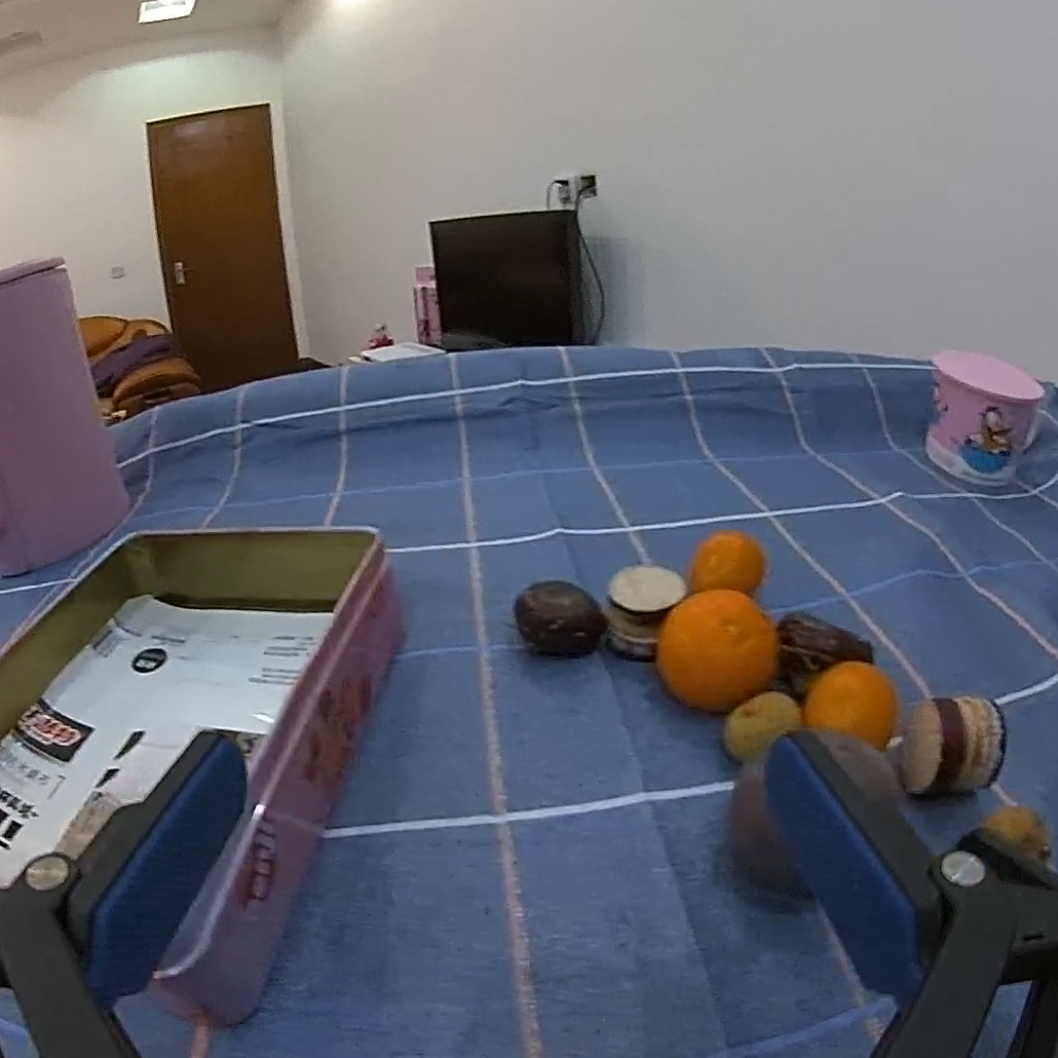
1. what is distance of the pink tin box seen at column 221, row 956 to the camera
0.118 metres from the camera.
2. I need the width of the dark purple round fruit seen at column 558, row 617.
The dark purple round fruit seen at column 558, row 617: about 0.037 metres.
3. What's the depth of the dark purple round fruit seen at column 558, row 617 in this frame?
Roughly 0.247 metres.
